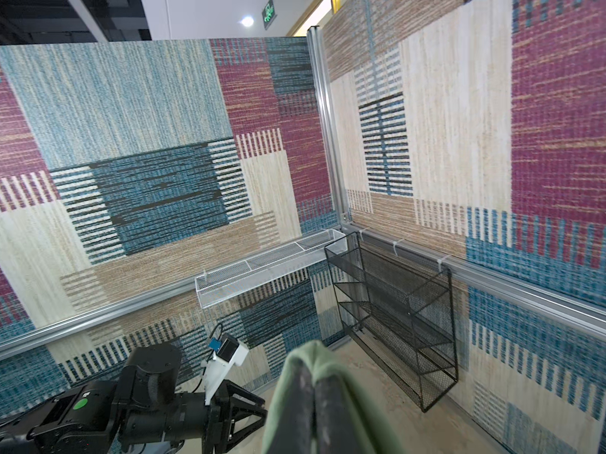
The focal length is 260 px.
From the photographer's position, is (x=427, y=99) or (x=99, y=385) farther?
(x=427, y=99)

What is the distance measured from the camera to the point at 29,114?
0.533 metres

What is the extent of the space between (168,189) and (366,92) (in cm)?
54.3

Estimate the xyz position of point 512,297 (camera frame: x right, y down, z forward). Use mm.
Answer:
(350, 110, 413)

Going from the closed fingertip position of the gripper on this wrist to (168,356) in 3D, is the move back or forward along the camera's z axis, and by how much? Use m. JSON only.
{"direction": "forward", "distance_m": 0.287}

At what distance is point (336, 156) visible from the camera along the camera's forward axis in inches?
32.00

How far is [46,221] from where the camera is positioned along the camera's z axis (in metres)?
0.578

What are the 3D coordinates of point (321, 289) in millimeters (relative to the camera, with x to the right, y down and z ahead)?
(68, 211, 919)

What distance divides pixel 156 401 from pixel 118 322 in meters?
0.421

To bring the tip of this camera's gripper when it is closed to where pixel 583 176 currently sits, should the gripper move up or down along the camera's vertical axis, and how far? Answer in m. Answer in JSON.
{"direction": "up", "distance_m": 0.110}

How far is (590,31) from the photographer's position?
0.268 meters

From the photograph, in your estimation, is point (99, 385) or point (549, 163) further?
point (99, 385)

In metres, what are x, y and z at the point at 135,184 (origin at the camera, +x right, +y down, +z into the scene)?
(-0.401, -0.097, 0.632)

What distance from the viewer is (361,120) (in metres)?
0.664

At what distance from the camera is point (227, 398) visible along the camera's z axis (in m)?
0.414

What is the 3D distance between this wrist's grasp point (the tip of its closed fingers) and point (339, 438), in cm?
3.7

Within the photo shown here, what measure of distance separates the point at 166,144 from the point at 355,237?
1.873 feet

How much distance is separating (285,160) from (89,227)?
50.7 cm

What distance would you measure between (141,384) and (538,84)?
2.108 feet

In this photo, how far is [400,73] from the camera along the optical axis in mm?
508

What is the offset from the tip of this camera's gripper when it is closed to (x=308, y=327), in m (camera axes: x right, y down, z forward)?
(0.019, 0.290, 0.834)

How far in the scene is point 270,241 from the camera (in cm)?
80.4

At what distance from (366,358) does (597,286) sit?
2.050 ft

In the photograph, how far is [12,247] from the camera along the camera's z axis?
1.853ft

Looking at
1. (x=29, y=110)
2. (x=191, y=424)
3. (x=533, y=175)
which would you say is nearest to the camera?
(x=533, y=175)

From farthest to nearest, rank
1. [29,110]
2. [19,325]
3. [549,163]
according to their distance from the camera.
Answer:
[19,325] → [29,110] → [549,163]

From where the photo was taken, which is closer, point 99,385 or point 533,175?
point 533,175
